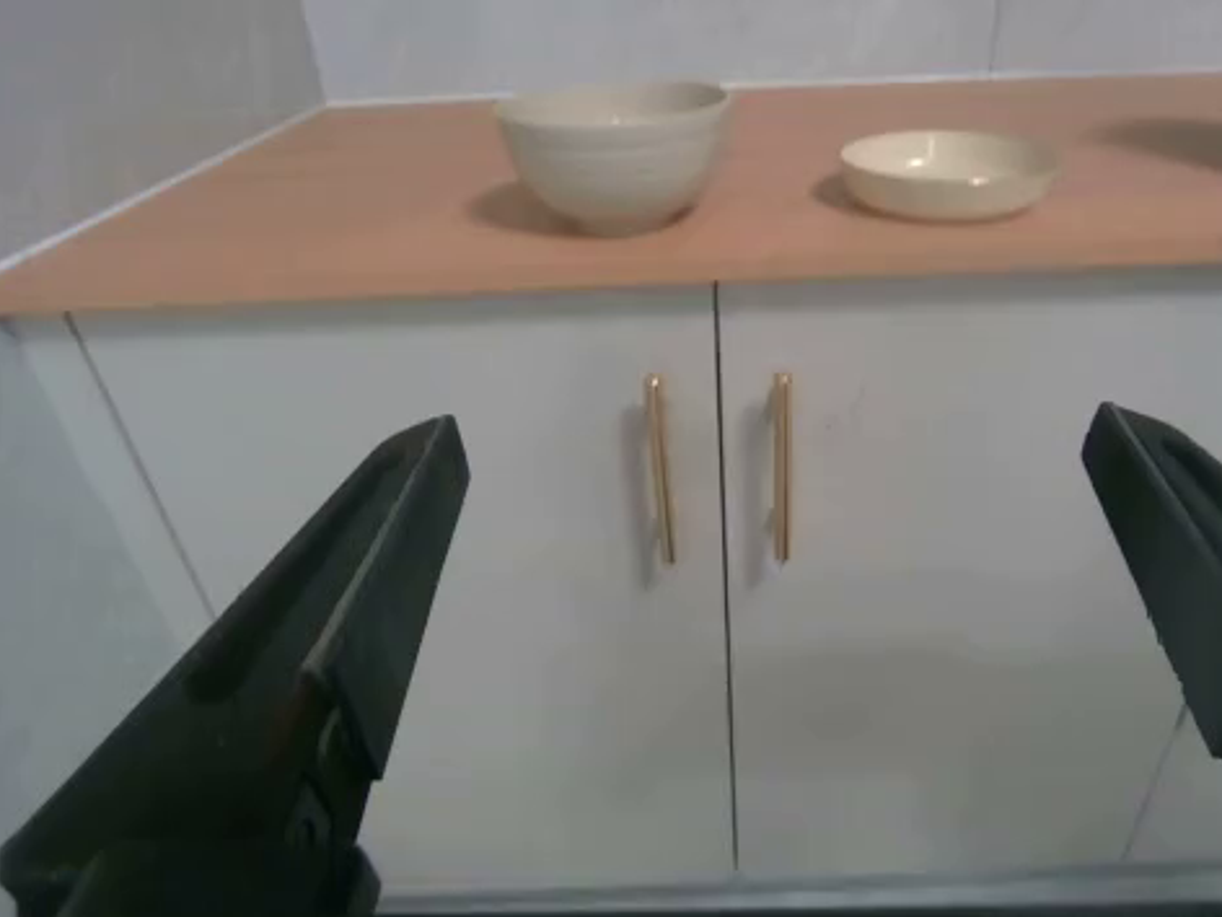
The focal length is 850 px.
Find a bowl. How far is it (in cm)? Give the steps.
Pixel: (612, 146)
Opposite edges: (517, 167), (716, 153)
Size in pixels = sqrt((716 - 517)^2 + (167 - 153)^2) = 199 px
Actual size: about 11.6 cm
Depth = focal length * actual size / size in pixels = 850 * 11.6 / 199 = 49.5 cm
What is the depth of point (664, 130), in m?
0.464
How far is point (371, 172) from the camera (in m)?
0.687
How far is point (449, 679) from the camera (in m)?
0.703
